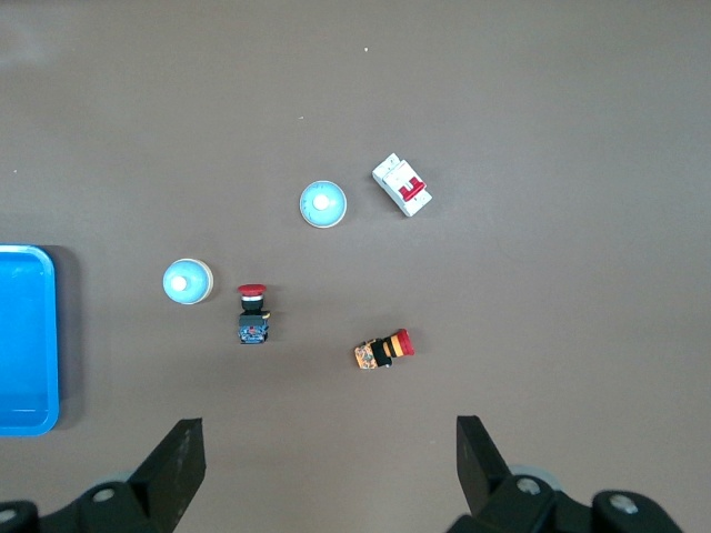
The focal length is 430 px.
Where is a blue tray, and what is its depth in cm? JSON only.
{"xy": [28, 302], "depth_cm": 60.1}
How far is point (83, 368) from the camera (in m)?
0.611
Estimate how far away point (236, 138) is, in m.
0.591
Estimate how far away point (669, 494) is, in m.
0.624
